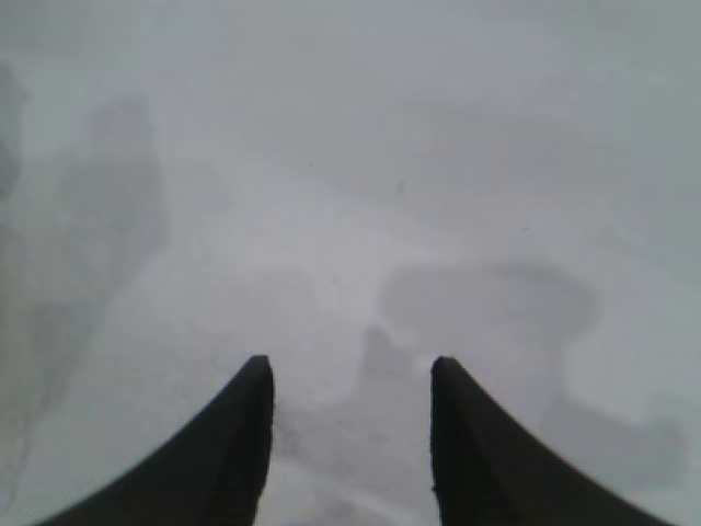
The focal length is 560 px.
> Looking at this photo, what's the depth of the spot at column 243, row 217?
about 27.1 centimeters
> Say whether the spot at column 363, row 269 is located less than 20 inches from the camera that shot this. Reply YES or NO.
YES
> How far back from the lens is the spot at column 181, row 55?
about 30.4 centimeters
